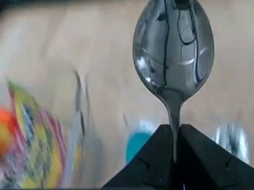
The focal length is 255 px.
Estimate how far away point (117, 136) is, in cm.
31.7
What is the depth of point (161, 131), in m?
0.10
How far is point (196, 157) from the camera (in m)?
0.08
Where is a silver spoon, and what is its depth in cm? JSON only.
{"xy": [172, 42], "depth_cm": 11.0}
